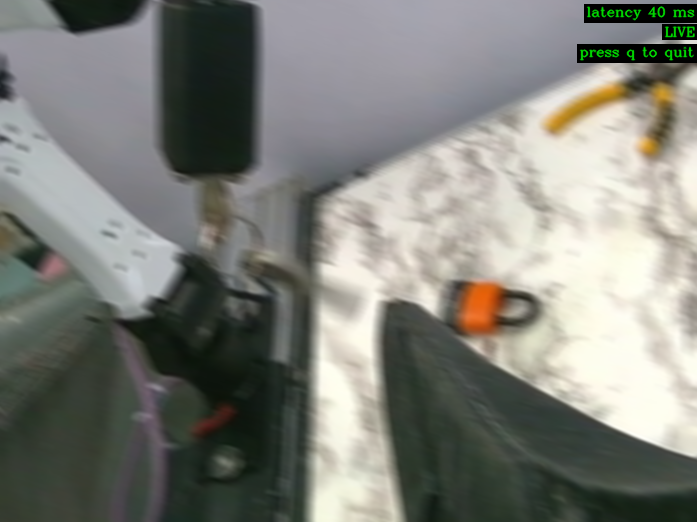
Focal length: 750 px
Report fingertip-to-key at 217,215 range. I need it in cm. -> 2 centimeters.
